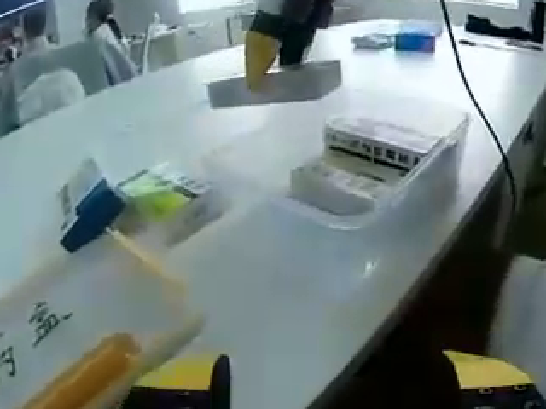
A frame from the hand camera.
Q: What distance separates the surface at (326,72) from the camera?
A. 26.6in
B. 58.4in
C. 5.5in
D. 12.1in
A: D
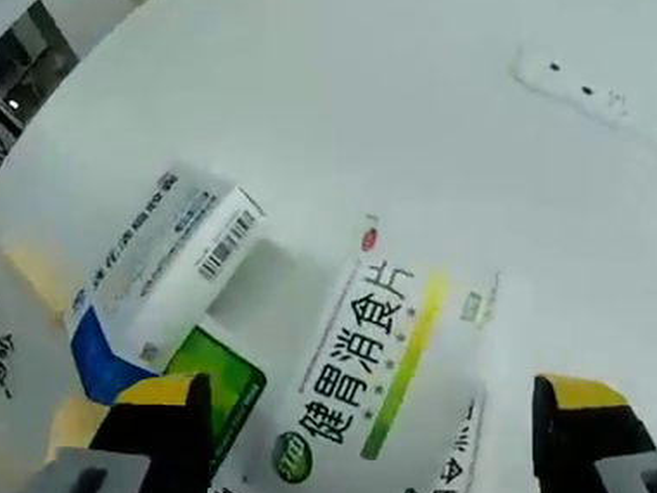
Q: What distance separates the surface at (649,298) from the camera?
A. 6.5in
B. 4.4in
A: A
